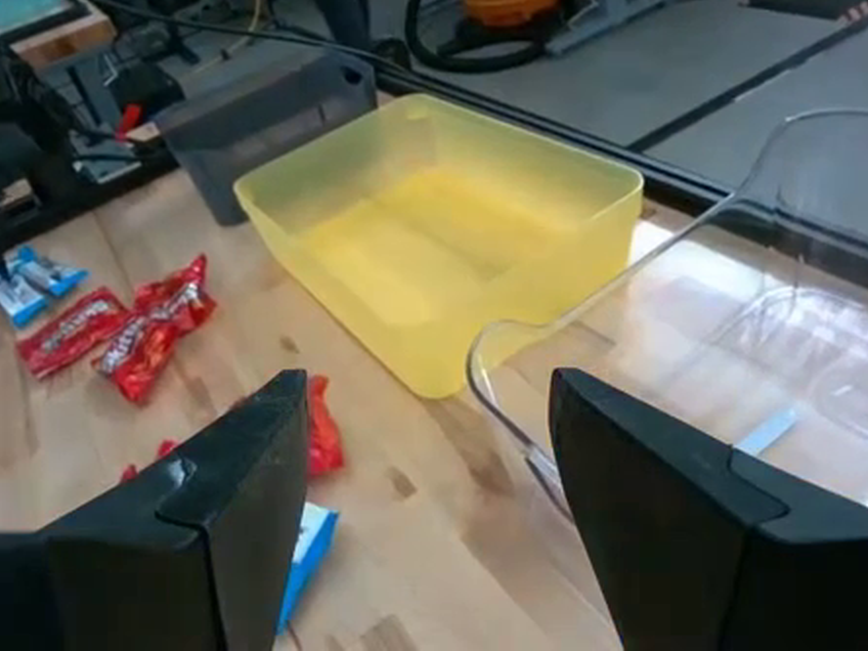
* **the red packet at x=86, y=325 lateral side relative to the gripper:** Left
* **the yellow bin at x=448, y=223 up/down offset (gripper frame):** Down 6.0 centimetres
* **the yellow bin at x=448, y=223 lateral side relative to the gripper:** Right
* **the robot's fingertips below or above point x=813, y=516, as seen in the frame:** Above
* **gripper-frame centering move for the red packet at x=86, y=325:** Left 22.7 centimetres, down 12.5 centimetres
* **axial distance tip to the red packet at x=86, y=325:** 32.4 centimetres
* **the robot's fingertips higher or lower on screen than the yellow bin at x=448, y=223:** Lower
